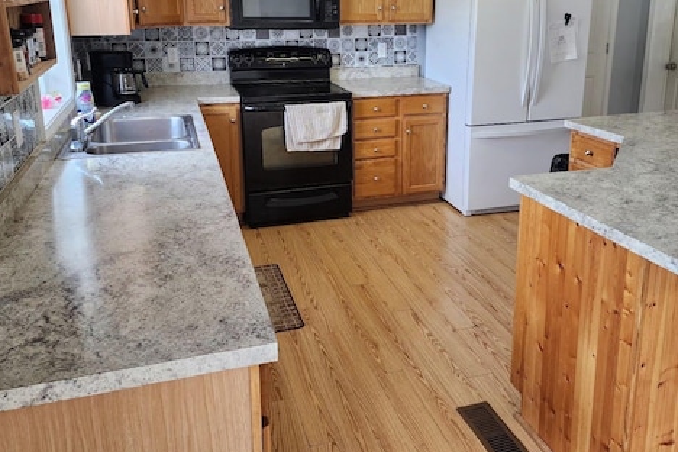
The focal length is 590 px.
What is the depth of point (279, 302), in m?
2.93
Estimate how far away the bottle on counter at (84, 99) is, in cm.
274.6
